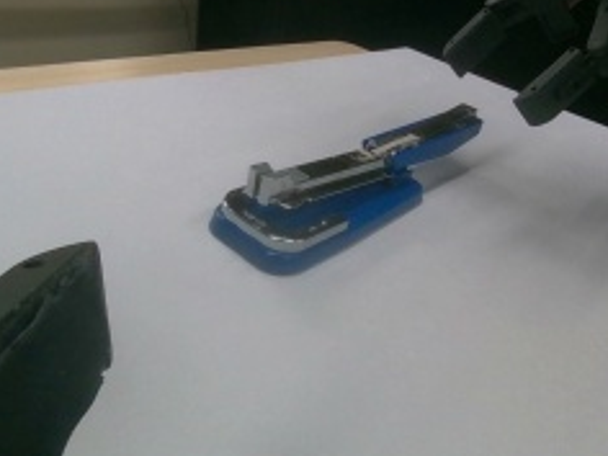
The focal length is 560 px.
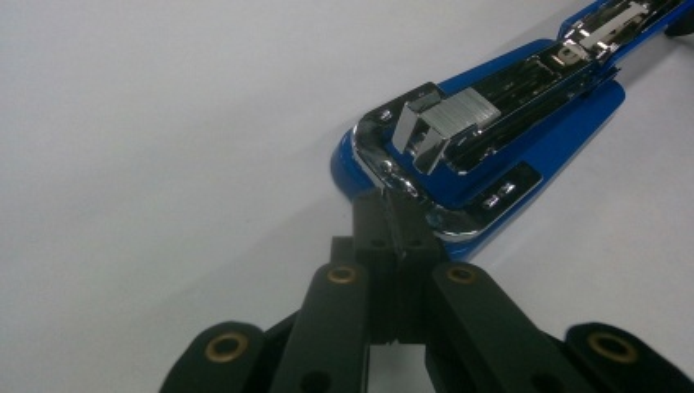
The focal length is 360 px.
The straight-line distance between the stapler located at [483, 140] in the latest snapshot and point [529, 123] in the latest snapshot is 0.9 in.
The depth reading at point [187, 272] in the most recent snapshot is 3.8 in.
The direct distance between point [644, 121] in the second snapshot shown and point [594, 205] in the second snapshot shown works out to 2.6 in.
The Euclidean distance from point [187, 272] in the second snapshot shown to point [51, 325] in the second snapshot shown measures 1.3 in.
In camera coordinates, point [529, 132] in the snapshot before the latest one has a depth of 19.6 in.
